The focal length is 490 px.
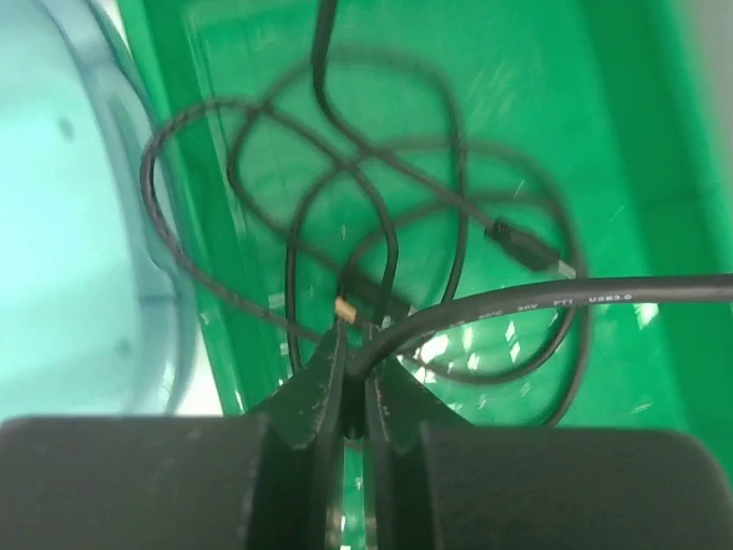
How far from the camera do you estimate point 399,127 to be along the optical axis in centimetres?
27.9

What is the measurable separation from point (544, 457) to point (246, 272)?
251 mm

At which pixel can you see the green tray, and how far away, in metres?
(655,167), 0.256 metres

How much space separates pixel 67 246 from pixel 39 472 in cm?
28.1

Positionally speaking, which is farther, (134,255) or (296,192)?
(296,192)

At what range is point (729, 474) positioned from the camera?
25.3 cm

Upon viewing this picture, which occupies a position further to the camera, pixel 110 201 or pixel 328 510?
pixel 110 201

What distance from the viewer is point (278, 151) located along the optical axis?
0.275 metres

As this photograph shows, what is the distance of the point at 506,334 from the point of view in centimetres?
27.7

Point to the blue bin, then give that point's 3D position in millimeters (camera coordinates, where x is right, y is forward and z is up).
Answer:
(31, 230), at (-189, 269, 25)

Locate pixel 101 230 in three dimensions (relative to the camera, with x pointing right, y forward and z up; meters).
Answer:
(-0.149, 0.270, 0.025)

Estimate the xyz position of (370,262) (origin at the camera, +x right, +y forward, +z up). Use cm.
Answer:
(0.2, 27.5, 0.7)

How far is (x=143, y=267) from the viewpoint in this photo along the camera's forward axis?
0.618ft

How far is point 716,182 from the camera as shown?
228mm

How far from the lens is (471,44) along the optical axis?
28.4 centimetres

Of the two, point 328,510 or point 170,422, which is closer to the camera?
point 170,422

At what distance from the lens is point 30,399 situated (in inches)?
10.30

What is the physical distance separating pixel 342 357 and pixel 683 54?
0.228m

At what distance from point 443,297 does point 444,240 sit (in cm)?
3.3
